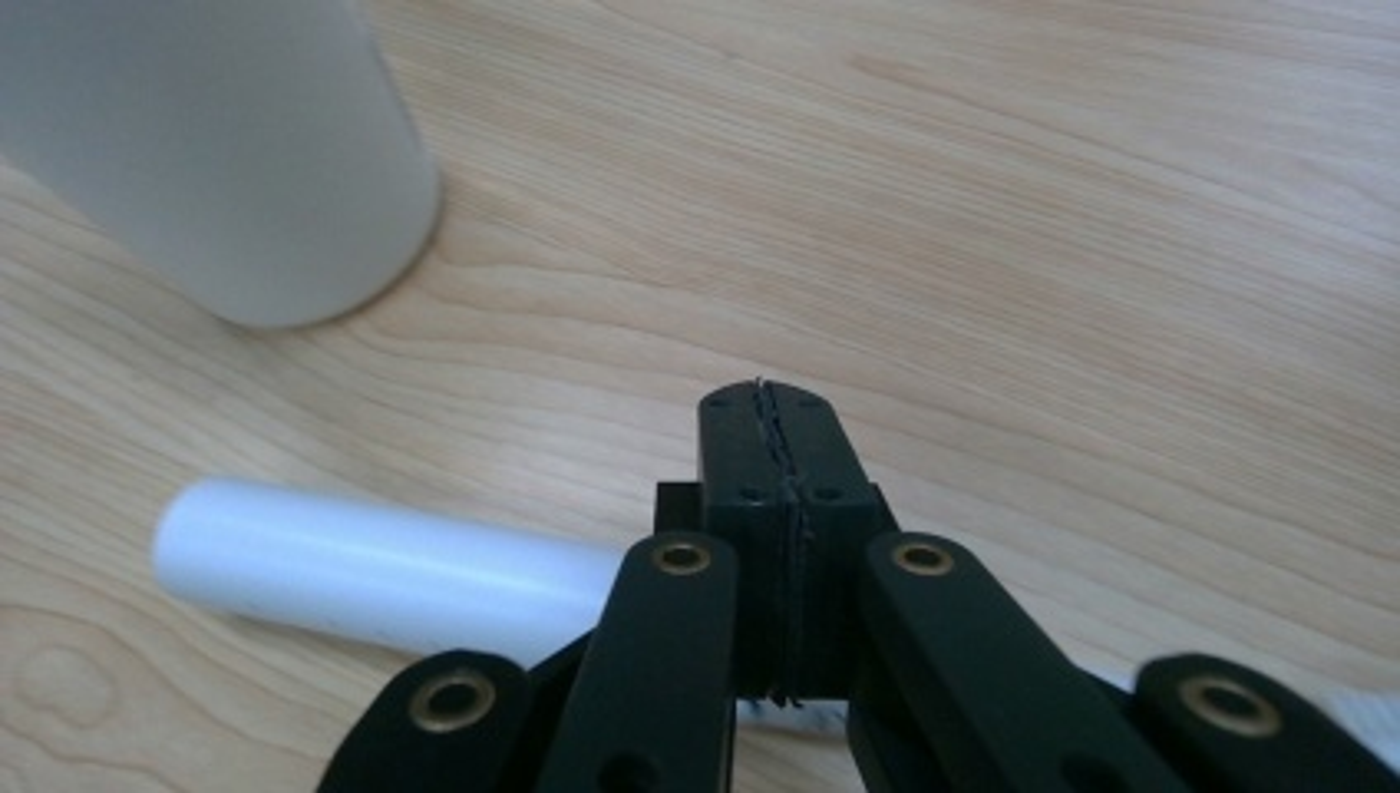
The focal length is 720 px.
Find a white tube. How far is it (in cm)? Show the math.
Pixel: (381, 573)
Edge pixels: (370, 639), (396, 506)
Apparent size = sqrt((396 - 370)^2 + (639 - 506)^2) = 136 px
Real size: about 2.4 cm
Distance from the camera = focal length * real size / apparent size = 720 * 2.4 / 136 = 12.7 cm
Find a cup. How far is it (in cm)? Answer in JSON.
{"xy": [206, 120], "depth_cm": 12.5}
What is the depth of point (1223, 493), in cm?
14.0
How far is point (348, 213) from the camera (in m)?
0.157
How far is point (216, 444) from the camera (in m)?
0.166
